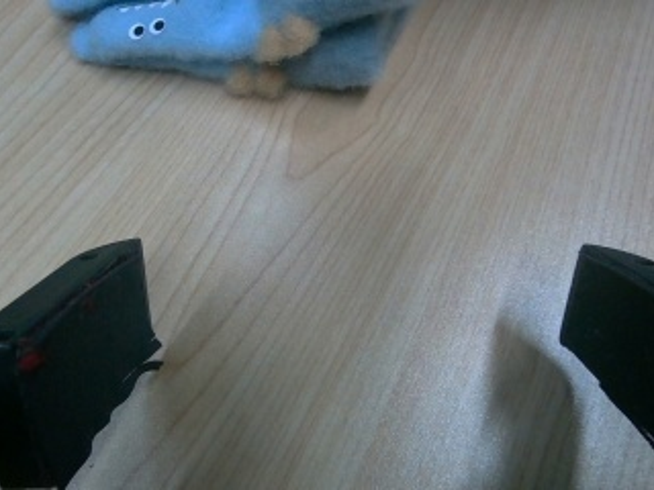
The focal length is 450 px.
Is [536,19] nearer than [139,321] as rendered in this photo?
No

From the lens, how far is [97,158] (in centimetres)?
12.9

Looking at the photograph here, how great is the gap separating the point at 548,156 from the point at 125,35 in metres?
0.13

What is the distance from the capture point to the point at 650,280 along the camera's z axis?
7.3 centimetres

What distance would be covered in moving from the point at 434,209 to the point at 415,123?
3.1 centimetres

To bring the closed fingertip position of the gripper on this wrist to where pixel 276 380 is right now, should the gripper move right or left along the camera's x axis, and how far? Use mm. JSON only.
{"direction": "left", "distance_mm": 18}

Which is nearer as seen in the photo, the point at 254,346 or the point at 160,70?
the point at 254,346

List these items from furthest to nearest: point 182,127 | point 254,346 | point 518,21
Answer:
point 518,21
point 182,127
point 254,346

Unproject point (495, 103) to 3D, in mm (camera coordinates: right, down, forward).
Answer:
(53, -45, 140)

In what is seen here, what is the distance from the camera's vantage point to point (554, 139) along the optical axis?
133 mm

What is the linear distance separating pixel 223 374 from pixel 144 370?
0.02m

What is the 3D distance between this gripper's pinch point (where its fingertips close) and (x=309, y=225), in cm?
1.7

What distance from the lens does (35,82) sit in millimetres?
144

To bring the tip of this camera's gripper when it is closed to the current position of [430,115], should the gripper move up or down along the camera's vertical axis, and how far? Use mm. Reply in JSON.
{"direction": "up", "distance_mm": 48}

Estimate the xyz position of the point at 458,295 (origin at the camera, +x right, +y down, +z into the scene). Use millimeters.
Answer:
(32, 12, 109)

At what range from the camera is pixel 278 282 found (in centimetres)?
11.0

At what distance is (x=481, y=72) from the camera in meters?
0.15

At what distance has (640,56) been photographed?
15.1 cm

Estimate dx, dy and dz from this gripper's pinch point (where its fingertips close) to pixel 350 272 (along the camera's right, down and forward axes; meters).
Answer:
(-0.001, -0.001, -0.002)

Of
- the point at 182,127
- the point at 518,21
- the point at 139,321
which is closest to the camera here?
the point at 139,321

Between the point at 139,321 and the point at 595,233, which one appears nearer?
the point at 139,321

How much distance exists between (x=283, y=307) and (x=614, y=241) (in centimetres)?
8.7

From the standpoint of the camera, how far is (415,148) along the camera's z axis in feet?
0.43

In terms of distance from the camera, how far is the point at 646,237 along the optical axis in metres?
0.12

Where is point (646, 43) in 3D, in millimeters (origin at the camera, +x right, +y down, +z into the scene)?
(109, -69, 154)

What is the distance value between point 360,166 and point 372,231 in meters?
0.02
